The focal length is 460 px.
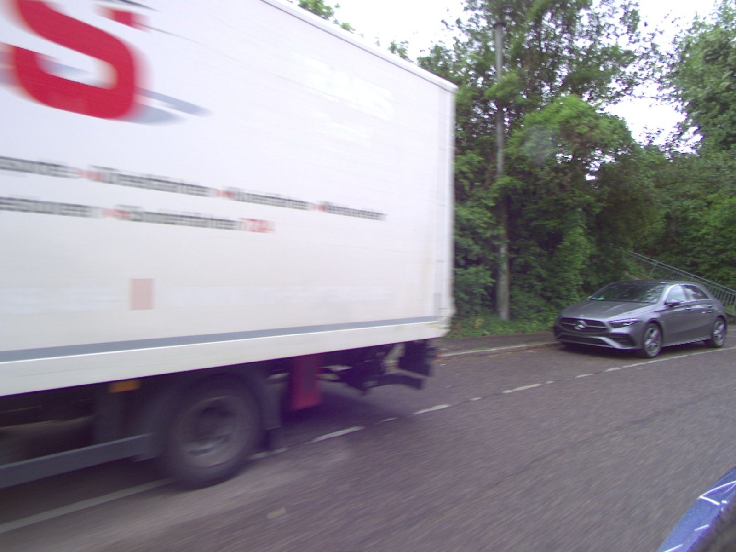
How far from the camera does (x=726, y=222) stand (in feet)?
60.6

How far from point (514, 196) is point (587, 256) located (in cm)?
281

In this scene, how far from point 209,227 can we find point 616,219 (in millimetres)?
14730

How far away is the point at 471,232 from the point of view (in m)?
11.9

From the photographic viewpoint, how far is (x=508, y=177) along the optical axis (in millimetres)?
12134

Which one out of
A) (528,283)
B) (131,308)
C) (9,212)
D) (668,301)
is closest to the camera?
(9,212)

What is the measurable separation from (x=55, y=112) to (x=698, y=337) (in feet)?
37.1

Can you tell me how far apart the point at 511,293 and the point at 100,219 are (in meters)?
12.0

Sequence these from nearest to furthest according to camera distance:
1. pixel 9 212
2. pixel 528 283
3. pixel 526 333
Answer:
1. pixel 9 212
2. pixel 526 333
3. pixel 528 283

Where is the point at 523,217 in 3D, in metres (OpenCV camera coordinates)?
(4.52, -1.65, 13.52)

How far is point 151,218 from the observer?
2.64 m

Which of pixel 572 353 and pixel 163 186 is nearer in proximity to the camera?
pixel 163 186

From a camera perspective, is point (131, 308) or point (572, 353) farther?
point (572, 353)

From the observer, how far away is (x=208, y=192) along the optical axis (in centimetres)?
287

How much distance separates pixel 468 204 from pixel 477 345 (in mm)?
4302

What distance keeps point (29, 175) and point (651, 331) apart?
31.4 ft

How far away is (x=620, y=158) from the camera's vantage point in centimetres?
1234

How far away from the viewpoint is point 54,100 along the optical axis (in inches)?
89.1

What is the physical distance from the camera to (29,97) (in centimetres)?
221

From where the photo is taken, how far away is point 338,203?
363 centimetres

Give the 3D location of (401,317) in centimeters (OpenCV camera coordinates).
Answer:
(30, 36, 419)

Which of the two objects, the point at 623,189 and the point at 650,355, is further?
the point at 623,189

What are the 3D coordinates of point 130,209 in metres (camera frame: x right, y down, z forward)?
(-1.35, -0.36, 2.53)
